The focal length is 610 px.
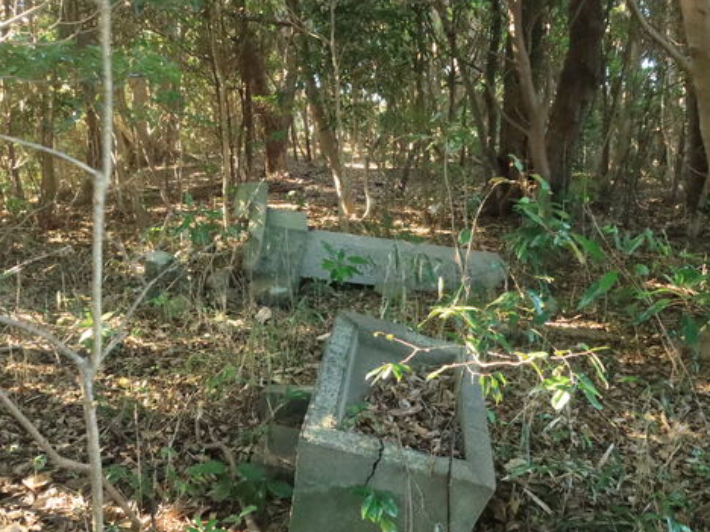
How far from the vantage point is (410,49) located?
22.3 ft

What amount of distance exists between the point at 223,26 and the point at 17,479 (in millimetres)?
5614

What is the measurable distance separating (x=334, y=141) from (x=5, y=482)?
4.91 meters

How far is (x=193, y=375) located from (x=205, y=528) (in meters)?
1.62

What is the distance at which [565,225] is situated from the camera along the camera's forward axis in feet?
7.48

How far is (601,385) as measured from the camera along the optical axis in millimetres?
3678

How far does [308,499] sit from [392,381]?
84 cm

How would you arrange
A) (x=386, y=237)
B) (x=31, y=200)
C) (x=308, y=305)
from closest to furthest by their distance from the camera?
1. (x=308, y=305)
2. (x=386, y=237)
3. (x=31, y=200)

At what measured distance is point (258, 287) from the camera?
4882 millimetres

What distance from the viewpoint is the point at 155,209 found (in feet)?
24.5

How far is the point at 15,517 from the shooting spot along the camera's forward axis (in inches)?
99.8

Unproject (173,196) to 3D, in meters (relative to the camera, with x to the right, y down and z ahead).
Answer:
(-2.46, -0.94, 8.38)

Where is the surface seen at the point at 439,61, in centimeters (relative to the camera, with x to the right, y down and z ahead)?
(102, -247, 746)

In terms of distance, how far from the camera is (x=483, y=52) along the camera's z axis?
7.80m

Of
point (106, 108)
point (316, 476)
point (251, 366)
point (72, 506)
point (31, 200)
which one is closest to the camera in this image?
point (106, 108)

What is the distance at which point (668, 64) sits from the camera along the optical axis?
23.0ft

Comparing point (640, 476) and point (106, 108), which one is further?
point (640, 476)

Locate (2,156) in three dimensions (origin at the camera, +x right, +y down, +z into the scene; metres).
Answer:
(-4.35, -1.34, 7.63)

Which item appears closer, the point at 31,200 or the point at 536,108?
the point at 536,108

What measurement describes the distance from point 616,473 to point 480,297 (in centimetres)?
161

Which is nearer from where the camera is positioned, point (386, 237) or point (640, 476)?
point (640, 476)

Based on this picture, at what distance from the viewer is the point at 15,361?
12.5ft

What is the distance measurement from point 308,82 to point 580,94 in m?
2.83
